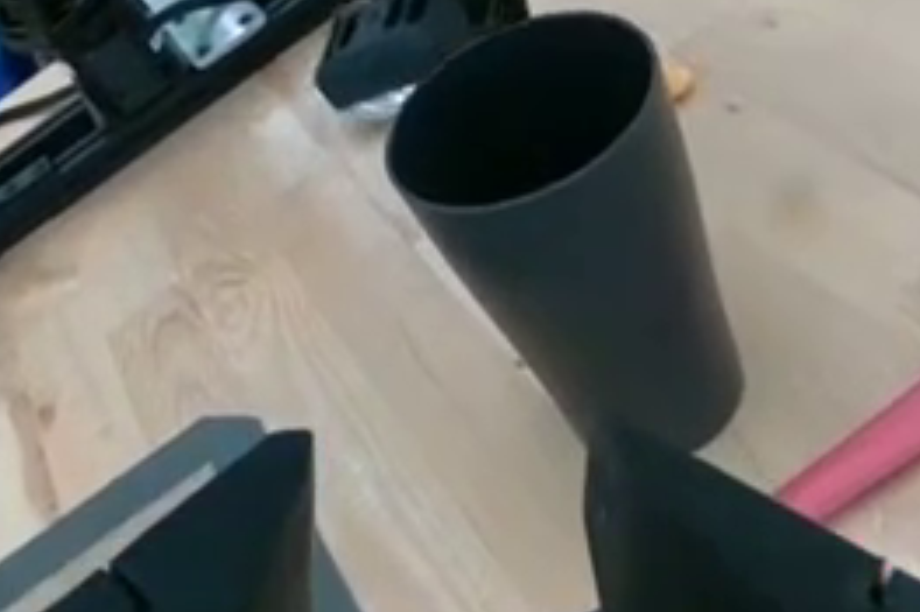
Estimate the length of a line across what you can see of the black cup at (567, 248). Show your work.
Actual span ~ 6.5 cm
Endpoints: (464, 281), (698, 207)
Apparent span = sqrt((698 - 464)**2 + (281 - 207)**2) = 245 px
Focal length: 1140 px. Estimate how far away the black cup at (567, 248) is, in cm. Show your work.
Distance from the camera = focal length * actual span / apparent span = 1140 * 6.5 / 245 = 30.2 cm
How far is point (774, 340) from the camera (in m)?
0.373
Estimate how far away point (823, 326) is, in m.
0.367
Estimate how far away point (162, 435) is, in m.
0.484
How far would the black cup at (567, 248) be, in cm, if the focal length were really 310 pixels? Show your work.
Distance from the camera = focal length * actual span / apparent span = 310 * 6.5 / 245 = 8.2 cm
